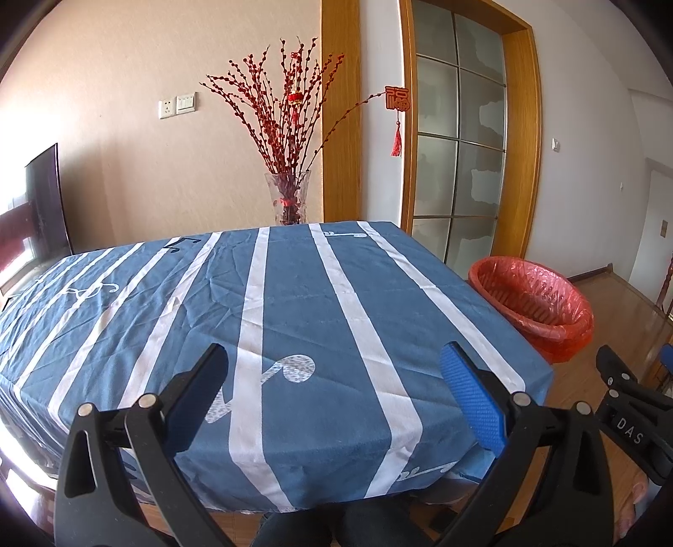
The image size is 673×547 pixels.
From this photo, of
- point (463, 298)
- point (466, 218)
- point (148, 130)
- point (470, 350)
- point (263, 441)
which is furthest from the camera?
point (466, 218)

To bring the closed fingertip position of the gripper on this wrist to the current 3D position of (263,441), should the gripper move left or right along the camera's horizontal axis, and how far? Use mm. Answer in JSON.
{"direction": "left", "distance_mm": 57}

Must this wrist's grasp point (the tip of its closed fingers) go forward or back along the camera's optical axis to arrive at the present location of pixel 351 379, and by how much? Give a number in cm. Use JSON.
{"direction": "forward", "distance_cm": 10.5}

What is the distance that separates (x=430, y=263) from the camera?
0.476m

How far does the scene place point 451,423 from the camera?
7.37 inches

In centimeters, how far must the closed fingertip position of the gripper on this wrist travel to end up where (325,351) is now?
14.9

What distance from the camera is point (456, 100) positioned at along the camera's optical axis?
1192 millimetres

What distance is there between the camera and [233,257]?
0.502m

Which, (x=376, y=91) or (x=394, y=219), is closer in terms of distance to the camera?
(x=376, y=91)

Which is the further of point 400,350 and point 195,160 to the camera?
point 195,160

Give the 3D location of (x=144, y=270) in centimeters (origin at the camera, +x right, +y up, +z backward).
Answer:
(-41.1, 1.0, -44.8)

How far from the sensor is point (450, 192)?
4.847 ft

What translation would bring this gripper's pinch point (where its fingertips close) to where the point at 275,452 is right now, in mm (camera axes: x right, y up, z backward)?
(-46, -105, -34)

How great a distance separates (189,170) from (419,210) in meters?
1.270

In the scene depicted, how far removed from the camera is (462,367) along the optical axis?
9.0 cm

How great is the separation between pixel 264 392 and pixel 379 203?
103.2 cm

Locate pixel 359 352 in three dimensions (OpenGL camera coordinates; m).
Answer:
(0.027, -0.084, -0.270)

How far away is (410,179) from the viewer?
1.069 meters

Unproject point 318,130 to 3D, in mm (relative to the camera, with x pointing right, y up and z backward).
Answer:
(-65, 574, -911)

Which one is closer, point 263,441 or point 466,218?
point 263,441

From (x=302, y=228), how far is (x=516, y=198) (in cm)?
156.7

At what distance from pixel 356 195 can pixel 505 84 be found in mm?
1510

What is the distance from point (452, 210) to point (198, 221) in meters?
1.474

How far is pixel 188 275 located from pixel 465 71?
1818 mm

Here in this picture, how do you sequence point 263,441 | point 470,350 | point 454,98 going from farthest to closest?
point 454,98, point 470,350, point 263,441

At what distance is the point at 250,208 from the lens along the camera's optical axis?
3.329 ft

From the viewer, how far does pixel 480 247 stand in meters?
1.722
